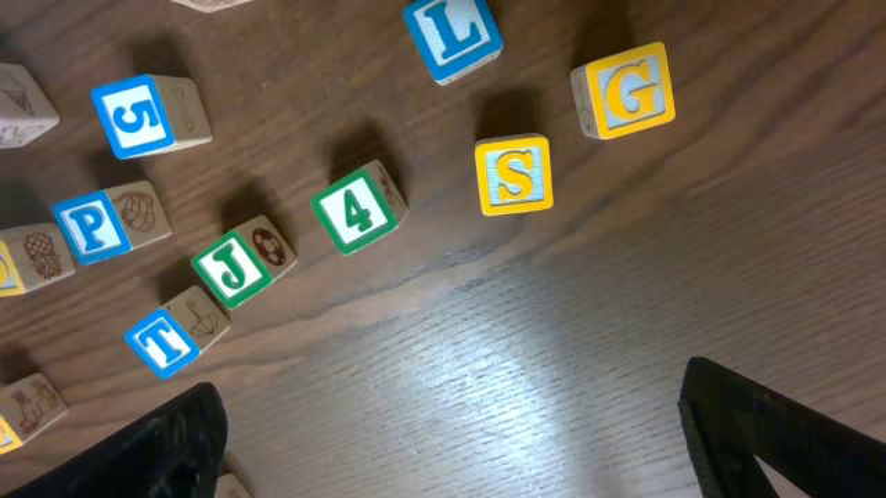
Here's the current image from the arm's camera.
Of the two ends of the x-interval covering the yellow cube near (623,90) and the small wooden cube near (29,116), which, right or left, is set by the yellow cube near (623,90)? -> right
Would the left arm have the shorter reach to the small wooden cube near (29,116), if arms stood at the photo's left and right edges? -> yes
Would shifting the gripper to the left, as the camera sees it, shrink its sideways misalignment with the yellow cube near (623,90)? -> no
